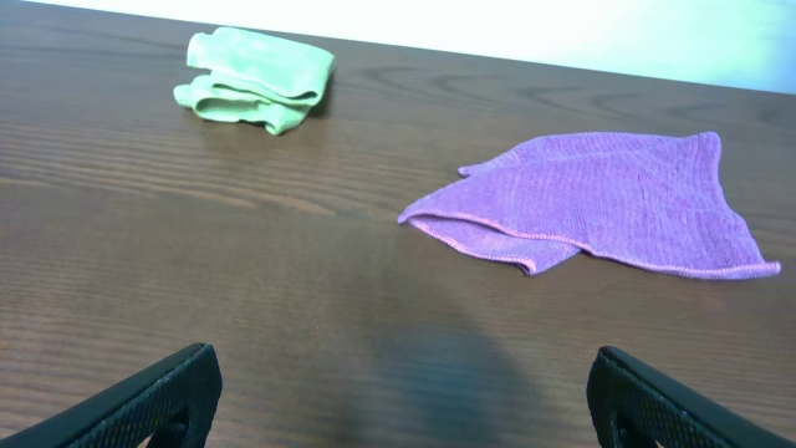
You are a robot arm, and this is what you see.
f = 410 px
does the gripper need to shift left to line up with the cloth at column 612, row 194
no
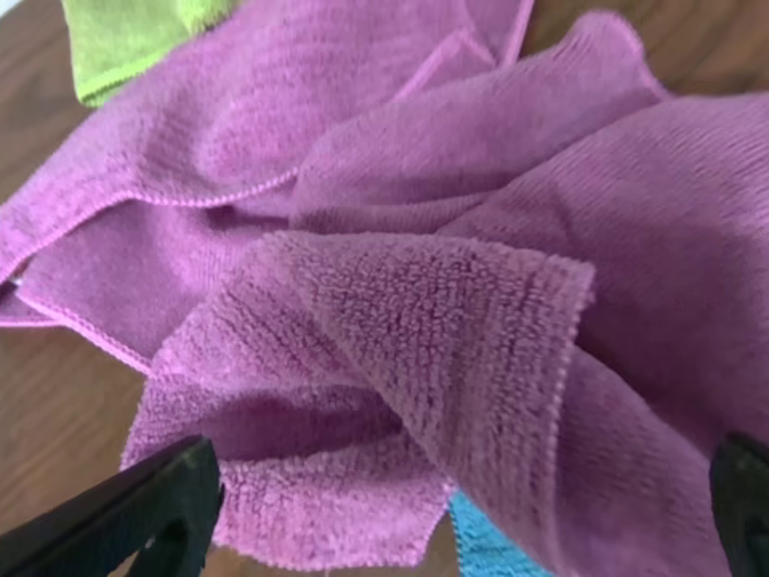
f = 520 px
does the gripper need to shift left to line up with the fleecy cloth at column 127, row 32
yes
